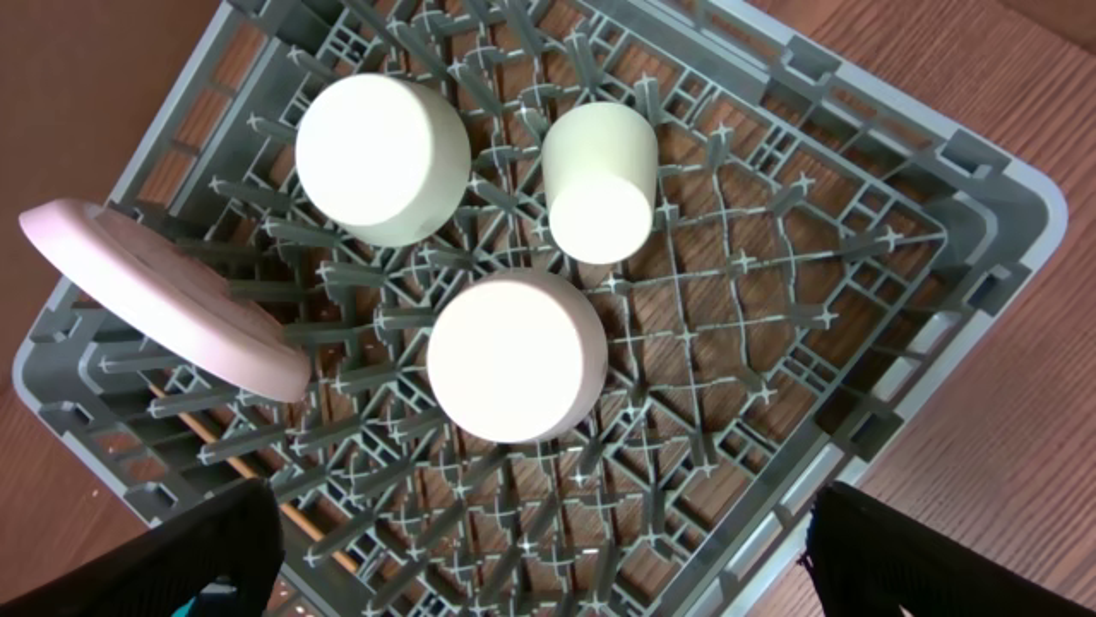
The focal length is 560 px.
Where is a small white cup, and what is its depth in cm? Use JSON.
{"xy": [382, 136], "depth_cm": 35.4}
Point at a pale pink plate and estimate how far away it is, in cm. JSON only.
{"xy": [154, 285], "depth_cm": 27.6}
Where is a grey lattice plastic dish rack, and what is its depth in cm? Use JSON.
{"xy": [492, 528], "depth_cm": 42.1}
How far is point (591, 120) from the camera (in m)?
0.336
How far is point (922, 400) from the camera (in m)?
0.277
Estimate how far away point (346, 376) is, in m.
0.375
